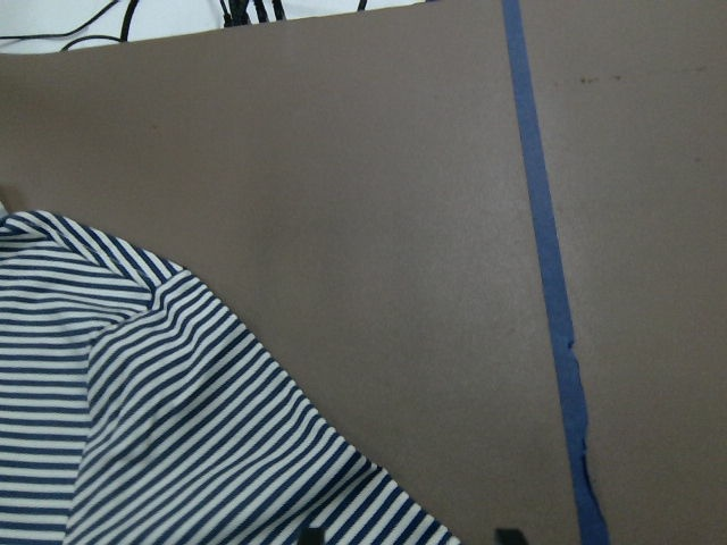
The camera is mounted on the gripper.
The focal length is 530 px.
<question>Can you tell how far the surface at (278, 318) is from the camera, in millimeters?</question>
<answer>252 millimeters</answer>
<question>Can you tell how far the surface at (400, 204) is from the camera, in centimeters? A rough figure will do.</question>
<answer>27 centimeters</answer>
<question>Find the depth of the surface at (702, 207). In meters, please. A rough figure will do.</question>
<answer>0.24 meters</answer>
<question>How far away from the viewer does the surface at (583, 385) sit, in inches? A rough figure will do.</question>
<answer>9 inches</answer>
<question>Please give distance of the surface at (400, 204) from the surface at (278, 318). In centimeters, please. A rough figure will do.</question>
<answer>8 centimeters</answer>
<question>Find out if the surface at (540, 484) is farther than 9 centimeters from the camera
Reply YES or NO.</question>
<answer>YES</answer>
